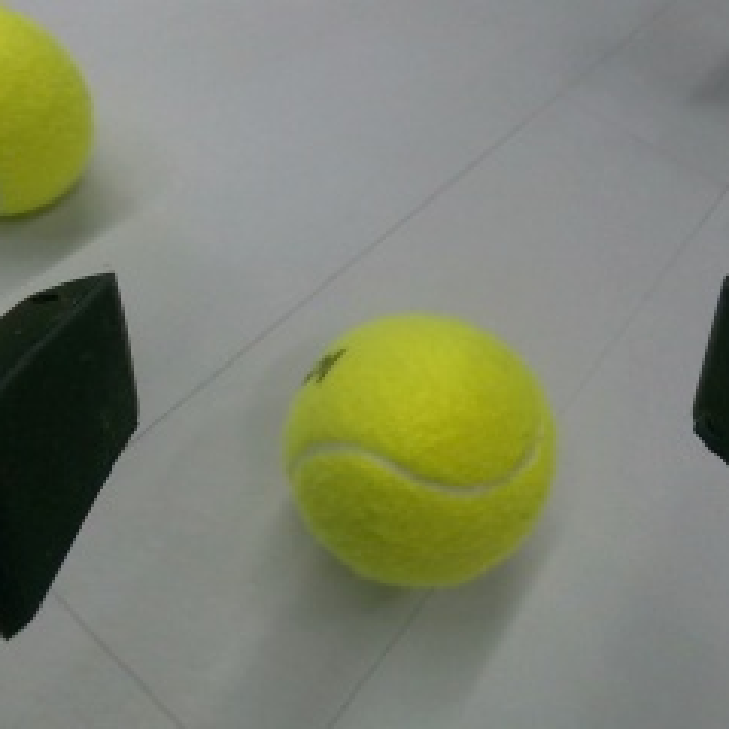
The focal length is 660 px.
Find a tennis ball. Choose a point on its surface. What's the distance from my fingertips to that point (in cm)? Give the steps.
Where the fingertips would meet: at (402, 336), depth: about 10.8 cm
Tennis ball: at (420, 432), depth: about 13.5 cm
Ahead = object depth - fingertip depth = 13.5 - 10.8 = 2.7 cm
Right of the fingertips: about 0.5 cm
Down from the fingertips: about 1.9 cm
Distance = sqrt(ahead^2 + right^2 + down^2) = sqrt(2.7^2 + 0.5^2 + 1.9^2) = 3.3 cm
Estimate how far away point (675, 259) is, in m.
0.273
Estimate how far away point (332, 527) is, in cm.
14.5
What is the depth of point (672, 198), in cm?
29.6
